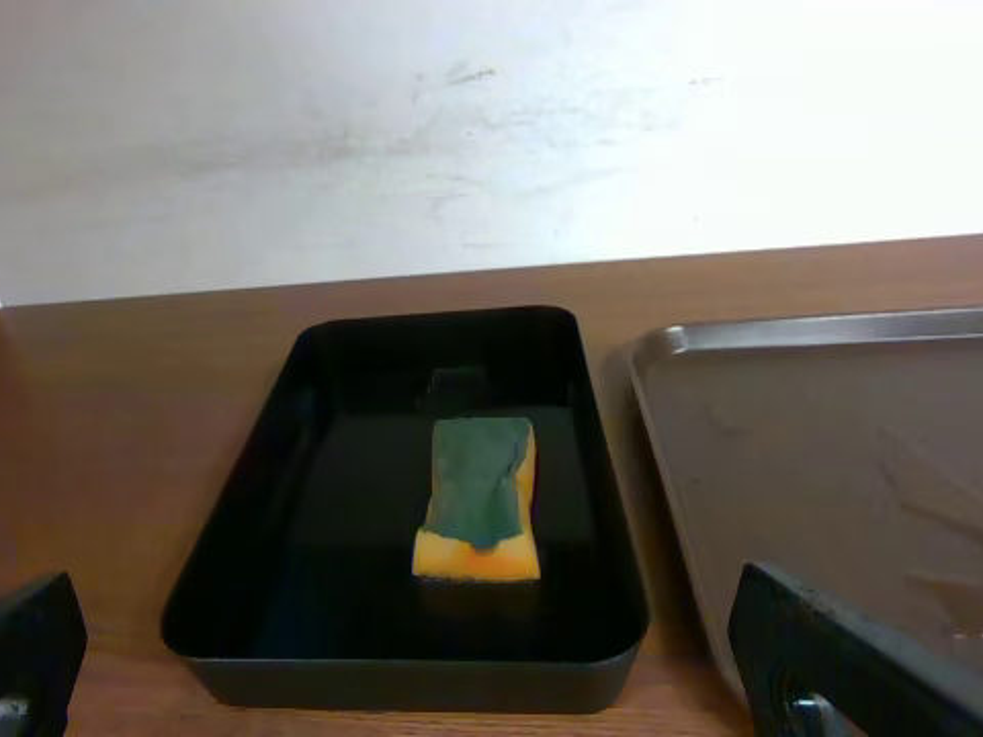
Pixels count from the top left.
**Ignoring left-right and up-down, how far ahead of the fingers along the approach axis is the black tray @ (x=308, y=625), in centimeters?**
15 centimeters

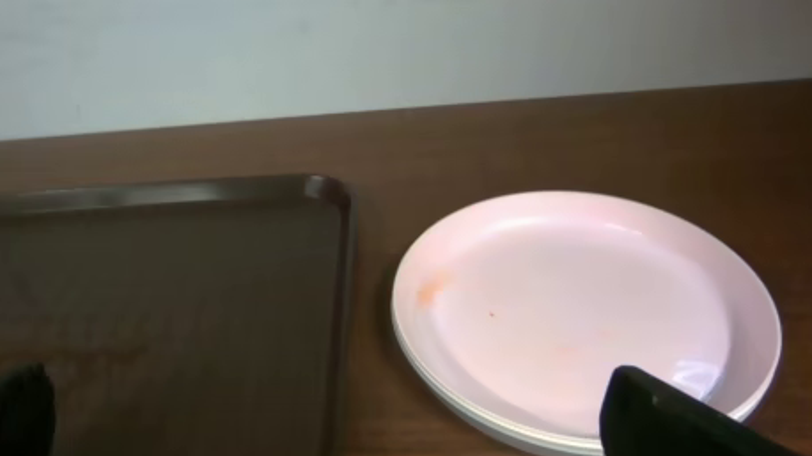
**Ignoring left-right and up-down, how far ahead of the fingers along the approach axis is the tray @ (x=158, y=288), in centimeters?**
26 centimeters

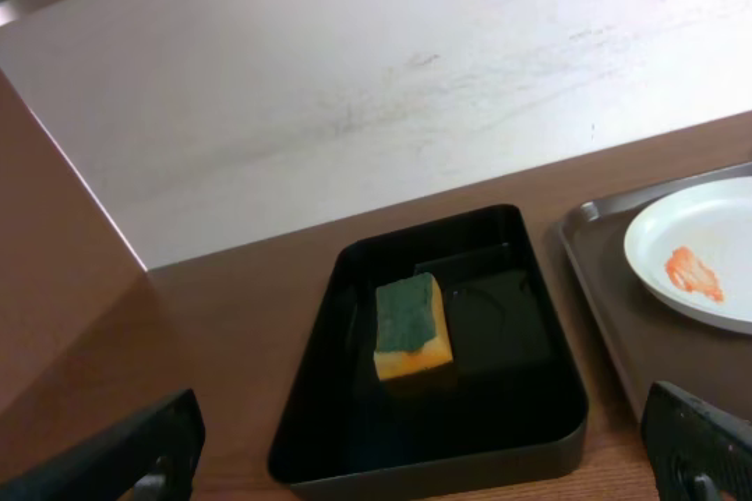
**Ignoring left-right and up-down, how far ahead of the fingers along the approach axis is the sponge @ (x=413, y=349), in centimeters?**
20 centimeters

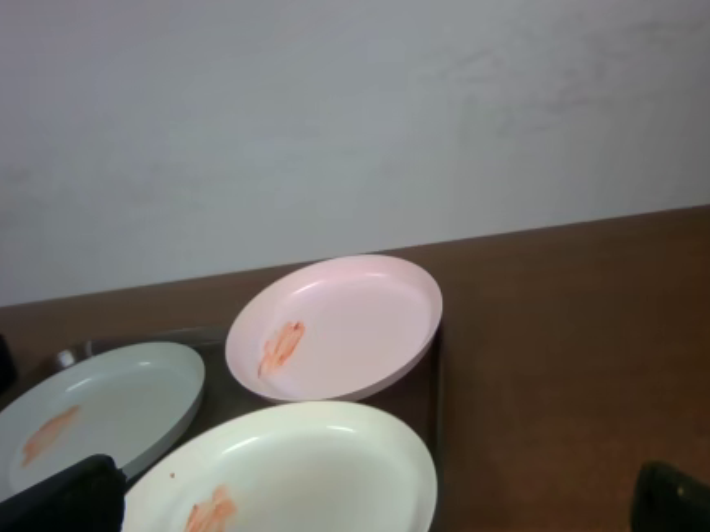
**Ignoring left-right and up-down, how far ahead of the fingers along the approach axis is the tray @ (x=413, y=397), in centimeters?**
25 centimeters

